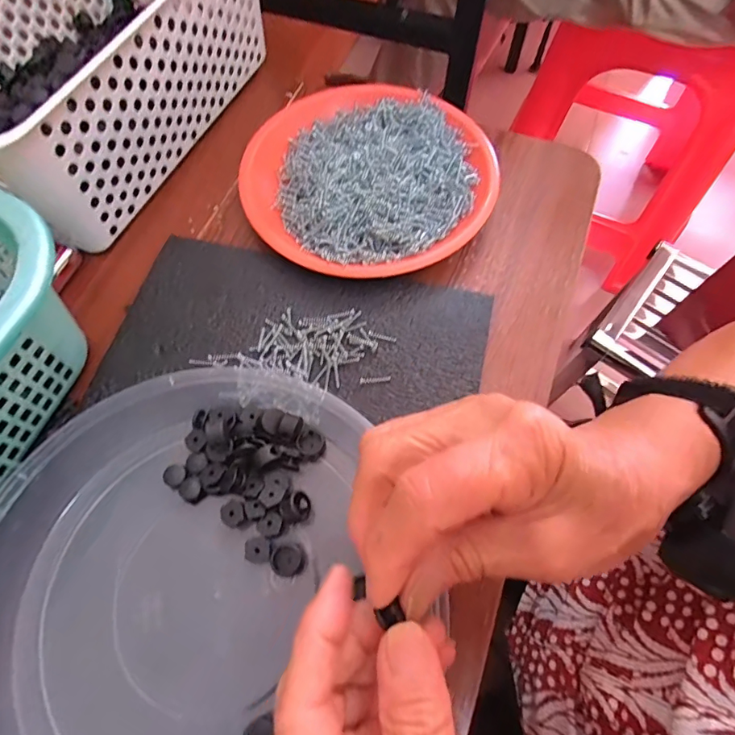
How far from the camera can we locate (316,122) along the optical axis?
38.2cm

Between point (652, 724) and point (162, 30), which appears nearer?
point (652, 724)

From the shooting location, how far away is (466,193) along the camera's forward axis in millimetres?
345

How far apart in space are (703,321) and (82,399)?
0.61m

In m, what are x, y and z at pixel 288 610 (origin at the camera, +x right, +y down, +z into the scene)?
(-0.043, 0.131, 0.246)

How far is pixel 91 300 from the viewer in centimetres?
33.6

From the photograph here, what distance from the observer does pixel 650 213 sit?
30.95 inches

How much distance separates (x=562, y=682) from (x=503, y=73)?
4.465 ft

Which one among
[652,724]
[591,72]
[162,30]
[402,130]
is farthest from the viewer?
[591,72]

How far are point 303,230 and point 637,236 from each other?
2.399 feet

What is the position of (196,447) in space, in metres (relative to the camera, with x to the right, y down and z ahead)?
(-0.102, 0.048, 0.272)

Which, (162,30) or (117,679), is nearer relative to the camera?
(117,679)

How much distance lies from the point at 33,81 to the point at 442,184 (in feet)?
1.15

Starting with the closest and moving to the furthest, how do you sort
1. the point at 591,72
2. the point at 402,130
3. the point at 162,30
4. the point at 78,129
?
the point at 78,129, the point at 162,30, the point at 402,130, the point at 591,72

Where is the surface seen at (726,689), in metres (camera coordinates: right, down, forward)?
(0.161, 0.144, 0.204)

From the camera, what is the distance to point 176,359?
30.8cm

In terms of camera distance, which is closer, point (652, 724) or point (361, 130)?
point (652, 724)

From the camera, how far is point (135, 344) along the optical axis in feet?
1.04

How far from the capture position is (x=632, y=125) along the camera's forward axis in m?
1.00

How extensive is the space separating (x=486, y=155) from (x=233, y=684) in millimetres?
387

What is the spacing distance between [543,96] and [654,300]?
16.07 inches

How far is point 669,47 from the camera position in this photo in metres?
0.57

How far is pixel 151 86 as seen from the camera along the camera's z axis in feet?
1.05
